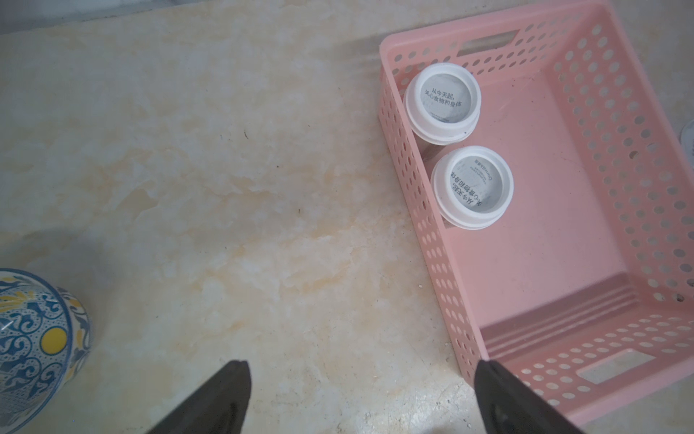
### The pink basket at <556, 241> is on the left or the right of the end effector?
For the pink basket at <556, 241>, it's right.

### Say the depth of the pink basket at <556, 241>. Report lengths in inches.
Maybe 11.3 inches.

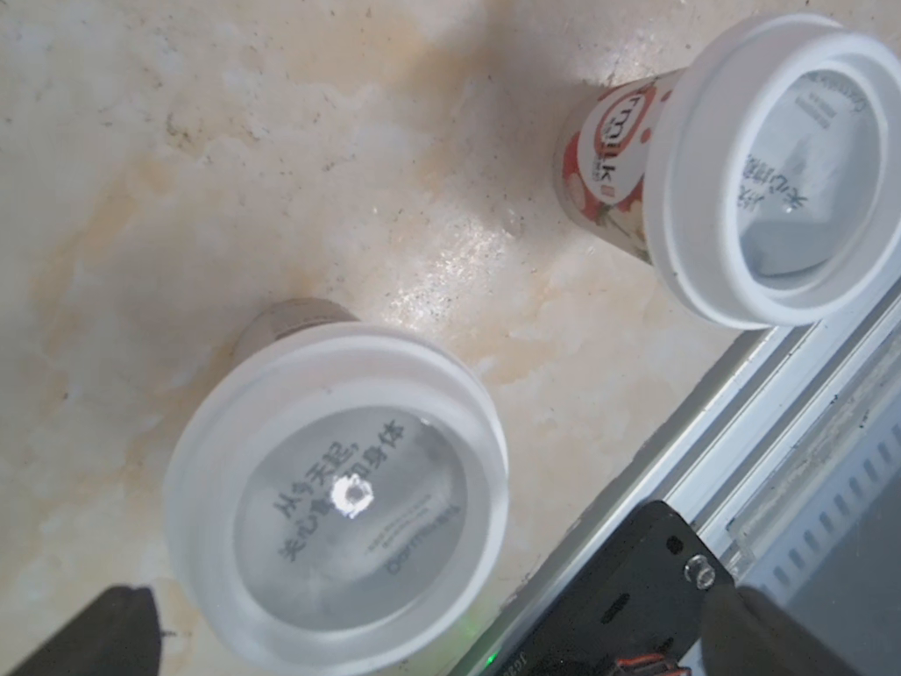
### The yogurt cup at <337, 499> is on the left or the right of the end effector?
For the yogurt cup at <337, 499>, it's left.

### Say the depth of the yogurt cup at <337, 499>. Report lengths in inches.
Maybe 4.7 inches.

